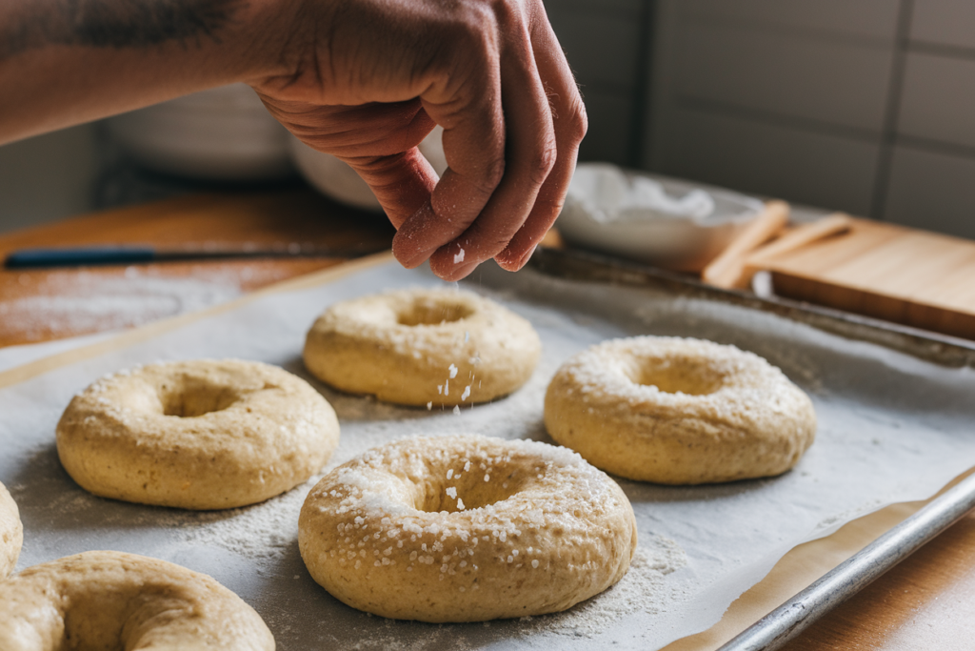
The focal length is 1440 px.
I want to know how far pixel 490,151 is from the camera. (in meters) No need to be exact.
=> ~0.40 m
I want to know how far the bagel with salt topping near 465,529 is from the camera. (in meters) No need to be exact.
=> ~0.45 m
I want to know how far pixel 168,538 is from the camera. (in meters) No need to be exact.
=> ~0.47 m
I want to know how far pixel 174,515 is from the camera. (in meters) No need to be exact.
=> ~0.49 m
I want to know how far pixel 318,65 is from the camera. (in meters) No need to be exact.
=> ~0.40 m
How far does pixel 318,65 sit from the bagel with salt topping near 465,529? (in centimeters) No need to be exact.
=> ~15 cm
